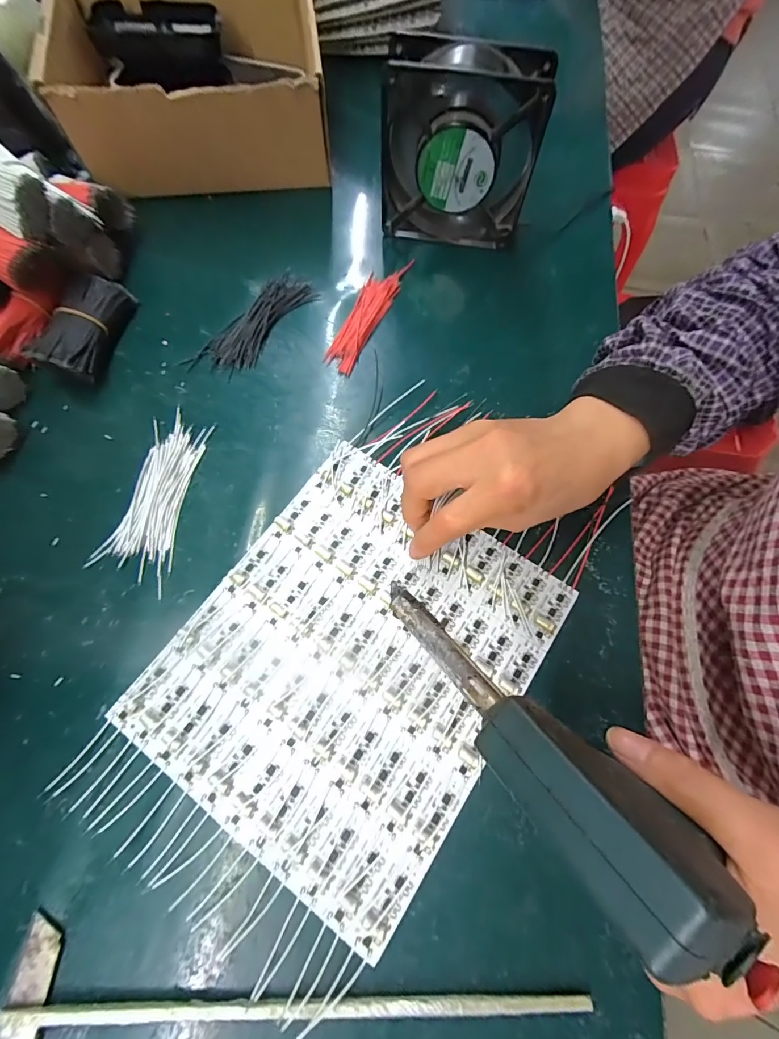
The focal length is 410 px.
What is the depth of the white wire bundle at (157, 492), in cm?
29.3
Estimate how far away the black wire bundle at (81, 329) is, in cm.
32.5
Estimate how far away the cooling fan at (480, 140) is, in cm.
33.5
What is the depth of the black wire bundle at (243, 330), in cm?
34.3
